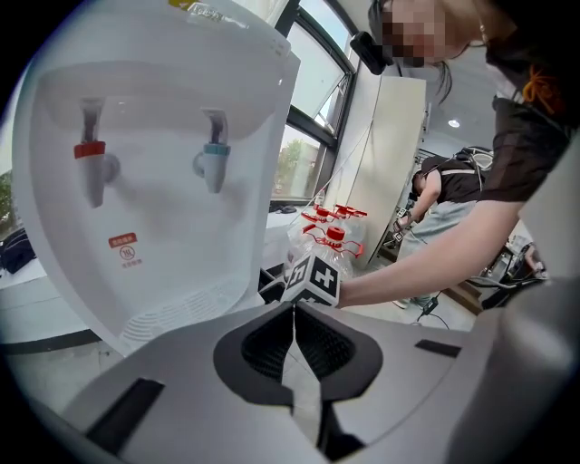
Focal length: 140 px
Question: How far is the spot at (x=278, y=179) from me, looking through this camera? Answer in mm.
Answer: 1041 millimetres

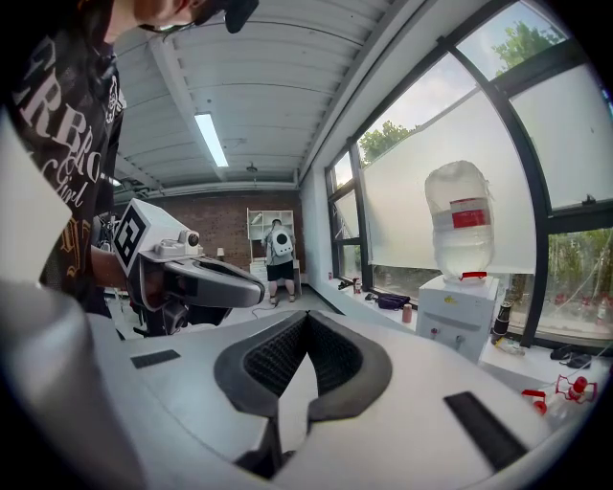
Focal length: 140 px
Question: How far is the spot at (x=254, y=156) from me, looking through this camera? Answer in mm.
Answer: 2535 millimetres

